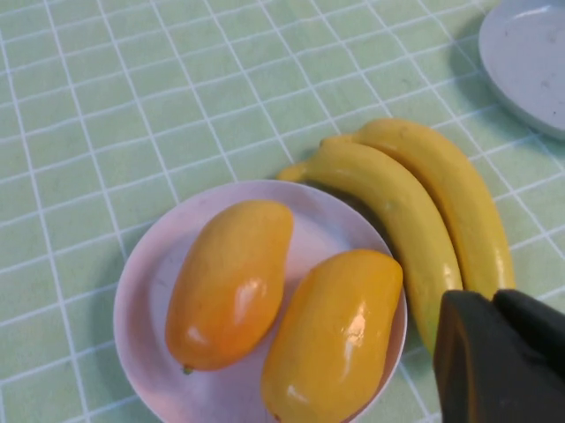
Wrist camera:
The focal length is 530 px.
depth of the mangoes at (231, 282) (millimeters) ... 300
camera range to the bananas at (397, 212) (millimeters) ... 349
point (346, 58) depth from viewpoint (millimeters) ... 472
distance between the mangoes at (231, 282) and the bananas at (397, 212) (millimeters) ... 122
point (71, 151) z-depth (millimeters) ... 425
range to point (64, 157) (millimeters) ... 423
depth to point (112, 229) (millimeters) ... 388
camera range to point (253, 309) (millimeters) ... 298
